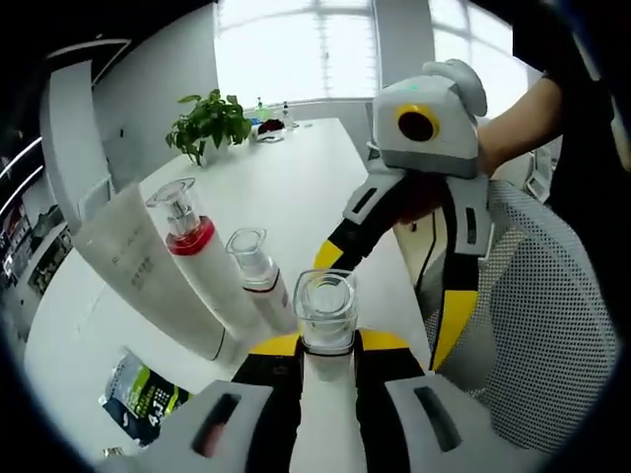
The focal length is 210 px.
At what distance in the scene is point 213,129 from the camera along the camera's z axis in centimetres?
65.7

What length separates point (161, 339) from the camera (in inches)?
7.40

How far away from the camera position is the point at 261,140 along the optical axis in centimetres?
102.0

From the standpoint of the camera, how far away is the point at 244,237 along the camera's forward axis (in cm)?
14.7

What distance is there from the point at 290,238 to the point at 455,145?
0.275m

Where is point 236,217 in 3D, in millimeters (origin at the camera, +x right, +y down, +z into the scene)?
(-173, -38, 405)

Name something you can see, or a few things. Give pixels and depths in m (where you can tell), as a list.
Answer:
- dark green sachet (143, 394)
- grey mesh chair (537, 345)
- potted plant (209, 122): 0.635 m
- white tube (138, 276)
- white table (286, 187): 0.491 m
- red-collared pump bottle (192, 251): 0.136 m

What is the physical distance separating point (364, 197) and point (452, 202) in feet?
0.226

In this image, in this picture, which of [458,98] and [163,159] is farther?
[163,159]

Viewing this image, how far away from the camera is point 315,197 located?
1.435 ft

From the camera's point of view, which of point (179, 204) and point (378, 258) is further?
point (378, 258)

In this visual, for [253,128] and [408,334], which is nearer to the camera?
[408,334]

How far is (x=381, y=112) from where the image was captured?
11.3 centimetres

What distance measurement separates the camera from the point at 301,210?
0.400m

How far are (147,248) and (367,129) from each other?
238.3 centimetres

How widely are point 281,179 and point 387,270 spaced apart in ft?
1.265

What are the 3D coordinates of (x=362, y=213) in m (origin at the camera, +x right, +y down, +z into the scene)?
(0.032, -0.017, 0.156)

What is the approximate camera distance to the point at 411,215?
17.8 cm
